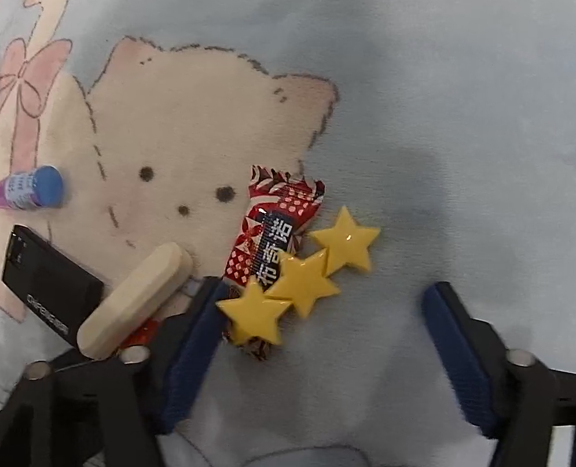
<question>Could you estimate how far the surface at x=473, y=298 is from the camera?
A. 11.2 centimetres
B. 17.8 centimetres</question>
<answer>A. 11.2 centimetres</answer>
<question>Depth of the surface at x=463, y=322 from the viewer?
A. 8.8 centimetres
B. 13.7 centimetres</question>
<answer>A. 8.8 centimetres</answer>
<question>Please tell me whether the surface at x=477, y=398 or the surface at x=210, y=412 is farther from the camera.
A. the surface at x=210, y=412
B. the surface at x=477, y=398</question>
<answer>A. the surface at x=210, y=412</answer>
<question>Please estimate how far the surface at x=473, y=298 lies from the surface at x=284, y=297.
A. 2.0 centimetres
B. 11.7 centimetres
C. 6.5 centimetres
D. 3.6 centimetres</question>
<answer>C. 6.5 centimetres</answer>
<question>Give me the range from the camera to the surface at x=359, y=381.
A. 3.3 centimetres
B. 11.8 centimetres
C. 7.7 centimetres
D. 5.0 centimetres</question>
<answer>B. 11.8 centimetres</answer>
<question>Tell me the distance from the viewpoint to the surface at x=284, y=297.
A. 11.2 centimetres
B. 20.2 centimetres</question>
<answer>A. 11.2 centimetres</answer>
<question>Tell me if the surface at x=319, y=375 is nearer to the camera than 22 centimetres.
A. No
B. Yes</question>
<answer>B. Yes</answer>
